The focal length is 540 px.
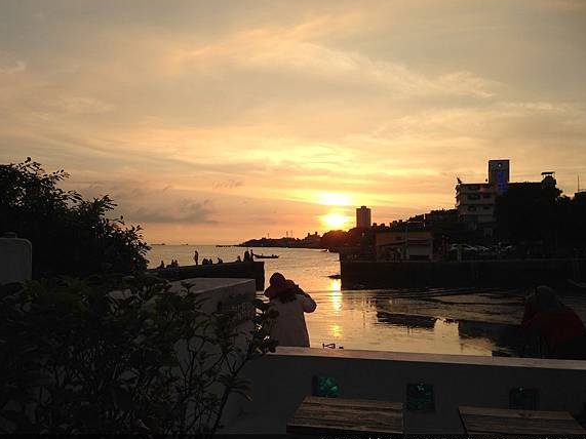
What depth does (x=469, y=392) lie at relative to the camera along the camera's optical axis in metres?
3.98

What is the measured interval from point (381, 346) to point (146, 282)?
14.6 m

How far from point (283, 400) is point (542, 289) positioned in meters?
2.49

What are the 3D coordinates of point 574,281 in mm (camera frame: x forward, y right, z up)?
(50528, 26060, -5764)

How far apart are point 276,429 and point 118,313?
8.17 ft

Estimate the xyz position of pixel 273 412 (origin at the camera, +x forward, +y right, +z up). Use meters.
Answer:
(4.49, -0.16, -1.60)

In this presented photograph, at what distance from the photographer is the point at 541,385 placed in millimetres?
3849

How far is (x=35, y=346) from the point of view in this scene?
1.86m

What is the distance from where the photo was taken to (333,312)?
28.8m

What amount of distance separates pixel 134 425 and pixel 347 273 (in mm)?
58492

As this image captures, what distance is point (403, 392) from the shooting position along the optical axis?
411 centimetres

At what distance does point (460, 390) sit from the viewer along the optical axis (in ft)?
13.1

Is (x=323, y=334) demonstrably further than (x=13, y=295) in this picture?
Yes

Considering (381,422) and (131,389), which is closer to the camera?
(131,389)

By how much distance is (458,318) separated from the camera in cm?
2526

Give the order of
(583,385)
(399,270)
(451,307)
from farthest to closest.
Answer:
(399,270) → (451,307) → (583,385)

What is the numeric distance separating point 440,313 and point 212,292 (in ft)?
83.9

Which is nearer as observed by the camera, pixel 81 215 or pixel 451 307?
pixel 81 215

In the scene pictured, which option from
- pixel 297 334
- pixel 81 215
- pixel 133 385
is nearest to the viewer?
pixel 133 385

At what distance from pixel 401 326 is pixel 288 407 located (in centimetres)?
1818

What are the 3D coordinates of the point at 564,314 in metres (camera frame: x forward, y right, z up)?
(4.88, 2.44, -0.85)

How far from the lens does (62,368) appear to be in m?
2.29

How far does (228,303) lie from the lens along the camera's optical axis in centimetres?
442
